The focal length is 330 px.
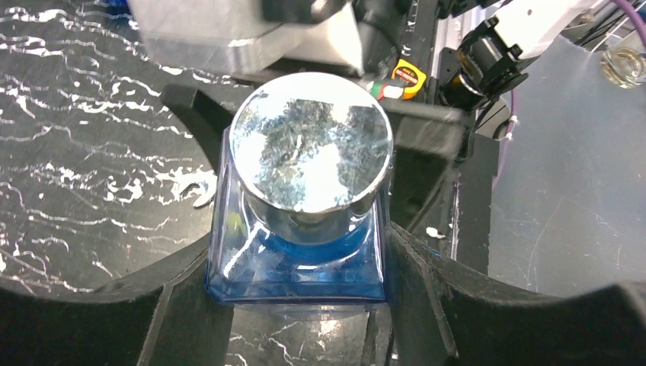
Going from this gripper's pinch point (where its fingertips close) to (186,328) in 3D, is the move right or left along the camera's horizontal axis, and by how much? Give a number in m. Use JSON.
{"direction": "left", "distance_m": 0.030}

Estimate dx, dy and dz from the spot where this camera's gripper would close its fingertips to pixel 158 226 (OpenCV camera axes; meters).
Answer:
(-0.188, 0.031, 0.243)

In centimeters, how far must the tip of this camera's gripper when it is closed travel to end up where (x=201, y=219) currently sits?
29.2

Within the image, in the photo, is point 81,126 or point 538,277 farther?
point 538,277

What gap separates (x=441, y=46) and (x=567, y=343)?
2.049 feet

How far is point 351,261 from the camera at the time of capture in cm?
9.4

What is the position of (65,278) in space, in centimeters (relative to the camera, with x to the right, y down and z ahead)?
(-27.7, 10.2, 35.8)

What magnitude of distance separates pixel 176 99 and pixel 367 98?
0.111 meters

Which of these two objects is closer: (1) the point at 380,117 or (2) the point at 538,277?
(1) the point at 380,117

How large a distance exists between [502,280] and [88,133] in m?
0.581

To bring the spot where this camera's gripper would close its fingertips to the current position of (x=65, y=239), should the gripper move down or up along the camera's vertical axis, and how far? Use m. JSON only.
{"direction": "down", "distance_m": 0.043}

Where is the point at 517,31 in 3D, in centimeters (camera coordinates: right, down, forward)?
(23.6, -18.1, 38.2)

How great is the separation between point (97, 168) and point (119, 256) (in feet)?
0.379

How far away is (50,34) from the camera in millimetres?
448

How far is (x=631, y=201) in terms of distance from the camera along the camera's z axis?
540mm

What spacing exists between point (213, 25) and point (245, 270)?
6.7 cm

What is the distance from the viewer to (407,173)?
134 mm

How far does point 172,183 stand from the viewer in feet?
1.355

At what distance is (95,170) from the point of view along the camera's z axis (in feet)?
1.315

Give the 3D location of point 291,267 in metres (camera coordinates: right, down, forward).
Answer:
(-0.007, 0.023, 0.093)

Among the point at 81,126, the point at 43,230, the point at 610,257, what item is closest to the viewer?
the point at 43,230

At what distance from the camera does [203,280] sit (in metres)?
0.091

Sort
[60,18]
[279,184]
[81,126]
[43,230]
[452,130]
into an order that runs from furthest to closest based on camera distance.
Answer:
[60,18], [81,126], [43,230], [452,130], [279,184]

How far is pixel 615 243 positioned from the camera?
0.507 m

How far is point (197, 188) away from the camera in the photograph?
41.5cm

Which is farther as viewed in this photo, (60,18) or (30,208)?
(60,18)
